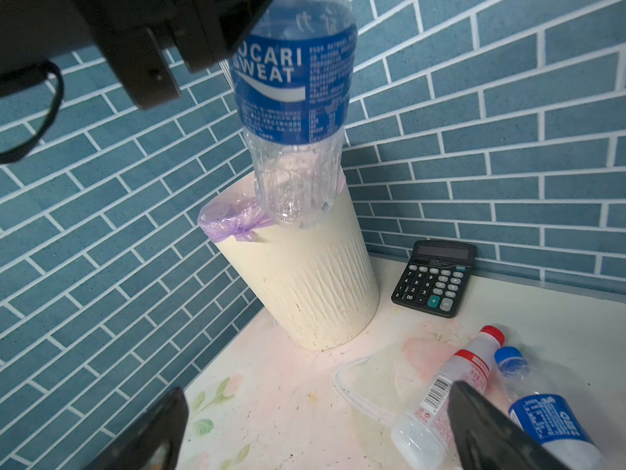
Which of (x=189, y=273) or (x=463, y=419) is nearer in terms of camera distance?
(x=463, y=419)

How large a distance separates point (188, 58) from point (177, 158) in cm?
58.1

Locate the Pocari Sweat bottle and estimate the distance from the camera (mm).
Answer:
(290,102), 125 mm

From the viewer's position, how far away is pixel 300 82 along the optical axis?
0.392ft

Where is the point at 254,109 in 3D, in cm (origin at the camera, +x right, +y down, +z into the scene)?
(-2.9, -5.8, 13.3)

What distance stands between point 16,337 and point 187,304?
27.5 centimetres

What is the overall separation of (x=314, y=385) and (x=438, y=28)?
53.3 cm

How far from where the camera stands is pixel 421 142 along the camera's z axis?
454 mm

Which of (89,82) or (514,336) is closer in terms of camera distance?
(514,336)

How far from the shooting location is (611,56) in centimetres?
27.1

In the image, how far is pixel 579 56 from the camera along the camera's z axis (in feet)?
0.937

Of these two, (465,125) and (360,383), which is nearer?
(465,125)

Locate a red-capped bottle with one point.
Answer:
[455, 375]

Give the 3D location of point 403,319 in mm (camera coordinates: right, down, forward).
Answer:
(169, 148, 485)

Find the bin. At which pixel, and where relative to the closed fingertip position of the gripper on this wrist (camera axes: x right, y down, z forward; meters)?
[298, 277], offset (-0.022, 0.009, 0.320)

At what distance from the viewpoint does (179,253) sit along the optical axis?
0.612 meters

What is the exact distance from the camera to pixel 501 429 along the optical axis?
6.8 centimetres

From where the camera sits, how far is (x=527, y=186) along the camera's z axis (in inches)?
15.14

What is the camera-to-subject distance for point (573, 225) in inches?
14.71

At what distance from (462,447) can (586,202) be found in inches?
16.74
